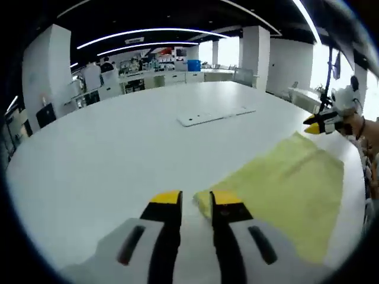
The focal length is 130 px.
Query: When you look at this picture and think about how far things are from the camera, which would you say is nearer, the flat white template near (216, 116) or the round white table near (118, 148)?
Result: the round white table
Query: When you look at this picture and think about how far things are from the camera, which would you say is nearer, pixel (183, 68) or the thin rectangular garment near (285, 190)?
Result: the thin rectangular garment near (285, 190)
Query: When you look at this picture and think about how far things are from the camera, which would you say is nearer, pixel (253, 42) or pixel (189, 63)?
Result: pixel (189, 63)
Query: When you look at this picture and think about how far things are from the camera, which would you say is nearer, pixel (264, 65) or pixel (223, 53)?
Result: pixel (264, 65)
